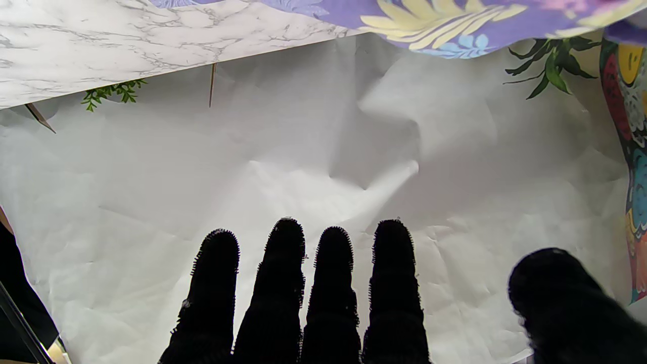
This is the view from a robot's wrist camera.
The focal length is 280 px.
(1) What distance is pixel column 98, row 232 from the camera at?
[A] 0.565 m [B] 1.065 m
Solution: A
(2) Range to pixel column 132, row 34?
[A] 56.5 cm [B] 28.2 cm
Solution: B
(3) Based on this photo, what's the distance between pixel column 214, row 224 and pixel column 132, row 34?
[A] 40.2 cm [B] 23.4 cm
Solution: A
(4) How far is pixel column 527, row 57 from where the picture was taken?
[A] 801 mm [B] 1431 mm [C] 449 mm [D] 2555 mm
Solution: A
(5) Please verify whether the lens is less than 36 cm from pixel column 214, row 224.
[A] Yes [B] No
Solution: B
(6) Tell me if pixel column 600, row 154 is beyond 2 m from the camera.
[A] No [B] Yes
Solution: A
